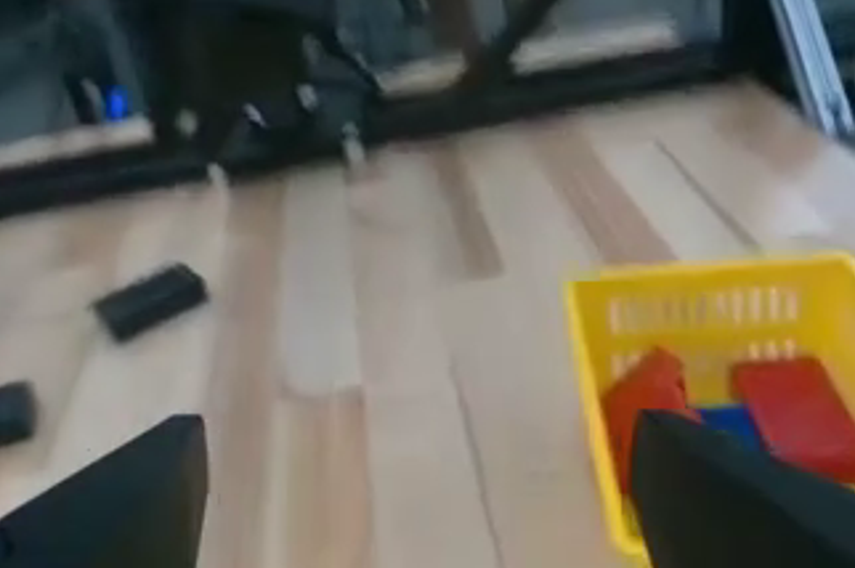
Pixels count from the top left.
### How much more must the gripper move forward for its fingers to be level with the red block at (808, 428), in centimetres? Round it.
The red block at (808, 428) is 19cm ahead.

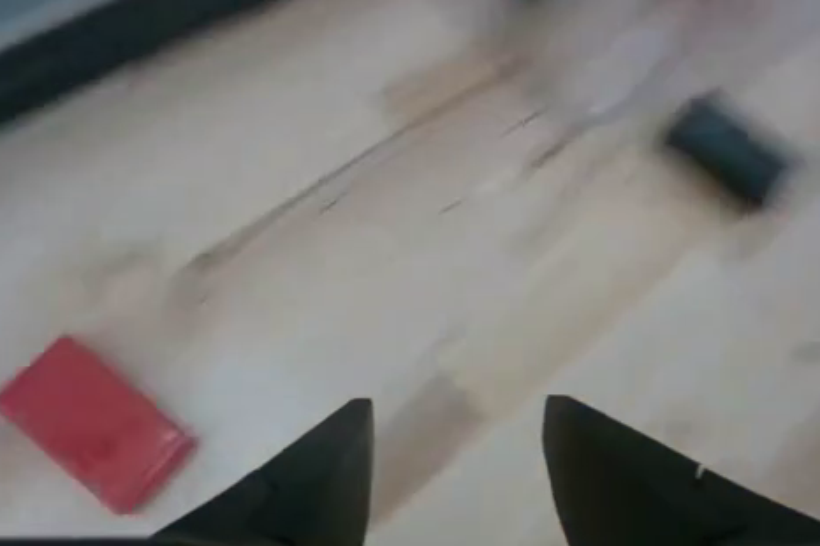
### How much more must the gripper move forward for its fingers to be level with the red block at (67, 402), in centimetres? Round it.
The red block at (67, 402) is 9cm ahead.

